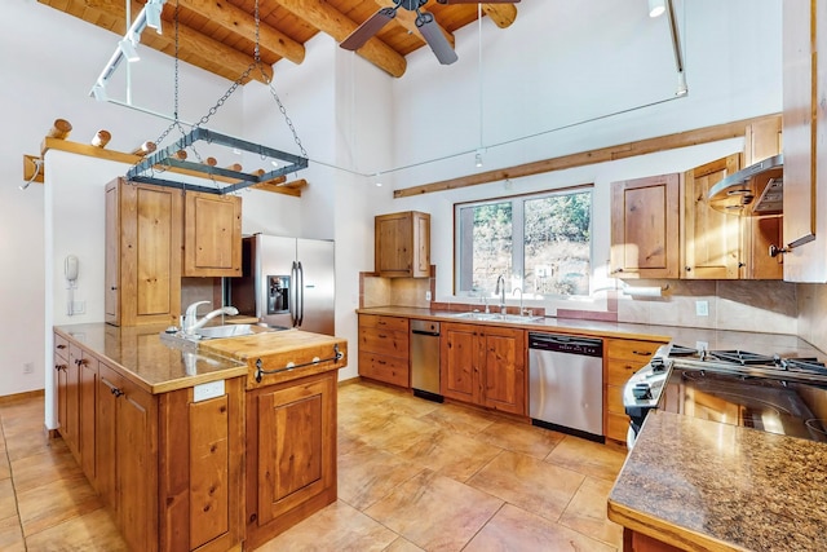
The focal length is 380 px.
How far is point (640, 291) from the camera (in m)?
3.305
